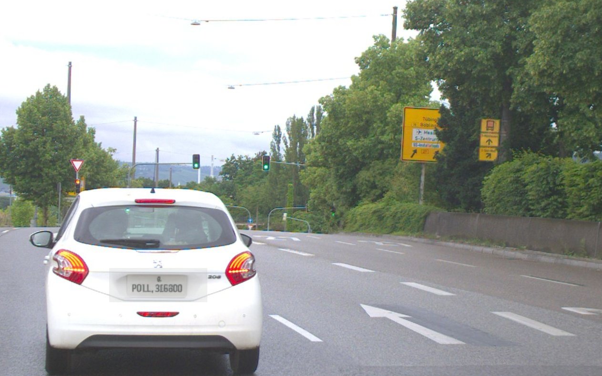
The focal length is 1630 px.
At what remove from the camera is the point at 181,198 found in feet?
43.0

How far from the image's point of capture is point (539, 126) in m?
54.7

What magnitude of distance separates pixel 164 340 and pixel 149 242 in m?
0.71

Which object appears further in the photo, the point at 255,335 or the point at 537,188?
the point at 537,188

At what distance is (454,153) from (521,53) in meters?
11.2

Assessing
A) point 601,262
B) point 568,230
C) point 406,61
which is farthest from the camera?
point 406,61

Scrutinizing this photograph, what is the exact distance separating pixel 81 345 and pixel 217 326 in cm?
99

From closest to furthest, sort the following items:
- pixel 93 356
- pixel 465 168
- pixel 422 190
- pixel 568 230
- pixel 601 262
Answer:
pixel 93 356, pixel 601 262, pixel 568 230, pixel 465 168, pixel 422 190

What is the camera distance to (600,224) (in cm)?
3843

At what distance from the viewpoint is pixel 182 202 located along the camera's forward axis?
40.9ft

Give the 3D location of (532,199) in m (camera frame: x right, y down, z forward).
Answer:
(6.36, 0.32, 45.05)

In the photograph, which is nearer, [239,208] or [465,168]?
[239,208]

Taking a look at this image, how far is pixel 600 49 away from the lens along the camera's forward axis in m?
40.4

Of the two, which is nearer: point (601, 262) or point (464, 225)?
point (601, 262)

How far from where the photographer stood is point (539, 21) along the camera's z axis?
4971 cm

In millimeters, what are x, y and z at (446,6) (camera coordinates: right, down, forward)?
(4364, -5394, 49086)

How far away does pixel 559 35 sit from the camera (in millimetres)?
47514

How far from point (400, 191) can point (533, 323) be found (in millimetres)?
55669

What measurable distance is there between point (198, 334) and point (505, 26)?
38.4 metres

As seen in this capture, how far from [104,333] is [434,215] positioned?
1708 inches

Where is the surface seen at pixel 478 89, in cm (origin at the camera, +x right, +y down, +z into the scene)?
(528, -291, 4887)

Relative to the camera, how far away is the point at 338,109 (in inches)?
3127

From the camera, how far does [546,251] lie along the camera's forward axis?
4143cm
